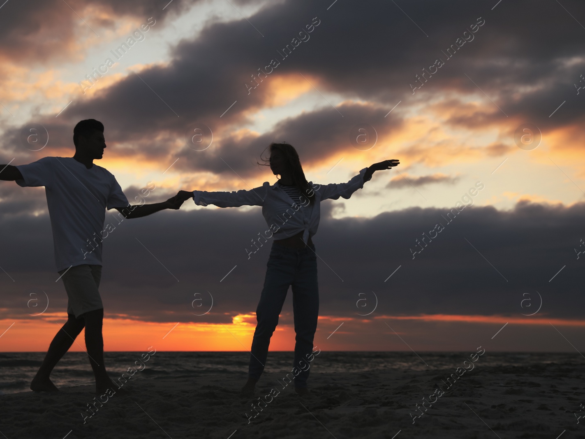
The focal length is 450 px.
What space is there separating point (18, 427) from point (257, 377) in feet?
6.85

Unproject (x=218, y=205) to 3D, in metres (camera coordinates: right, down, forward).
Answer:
(-0.74, -0.14, 4.49)

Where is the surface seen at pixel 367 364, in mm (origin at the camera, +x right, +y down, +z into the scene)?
(3757, 7248, 22619)

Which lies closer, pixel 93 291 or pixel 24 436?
pixel 24 436

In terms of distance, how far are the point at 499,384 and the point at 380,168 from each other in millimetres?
2736

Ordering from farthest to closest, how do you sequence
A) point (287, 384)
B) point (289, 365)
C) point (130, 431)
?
point (289, 365)
point (287, 384)
point (130, 431)

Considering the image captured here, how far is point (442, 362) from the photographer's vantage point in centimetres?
2546

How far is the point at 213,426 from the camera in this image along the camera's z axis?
3509 mm

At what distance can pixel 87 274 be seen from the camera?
4.06 meters

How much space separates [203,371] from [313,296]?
1180cm

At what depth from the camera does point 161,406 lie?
3933mm

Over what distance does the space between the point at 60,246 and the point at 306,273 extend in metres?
2.32

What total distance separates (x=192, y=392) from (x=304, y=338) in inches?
51.4

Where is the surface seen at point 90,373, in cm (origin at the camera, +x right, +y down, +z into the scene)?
(-656, 498, 1440)

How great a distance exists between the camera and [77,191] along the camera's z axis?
13.7ft

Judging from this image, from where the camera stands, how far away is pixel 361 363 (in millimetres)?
22361

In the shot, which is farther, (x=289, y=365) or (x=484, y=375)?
(x=289, y=365)

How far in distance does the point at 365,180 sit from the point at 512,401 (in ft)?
8.57

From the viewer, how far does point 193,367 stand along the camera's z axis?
16708mm

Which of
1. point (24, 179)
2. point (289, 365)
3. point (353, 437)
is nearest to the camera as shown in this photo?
point (353, 437)

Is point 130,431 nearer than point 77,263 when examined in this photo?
Yes

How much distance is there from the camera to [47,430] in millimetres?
3161

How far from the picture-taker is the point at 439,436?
9.17ft
